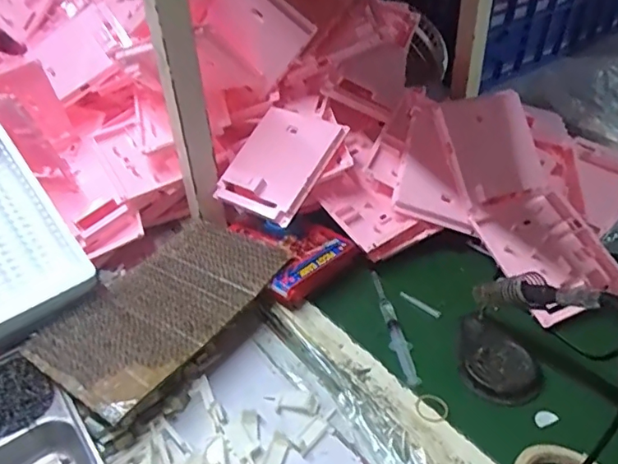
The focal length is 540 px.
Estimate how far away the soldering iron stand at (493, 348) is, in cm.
53.1
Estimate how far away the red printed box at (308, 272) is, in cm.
65.0
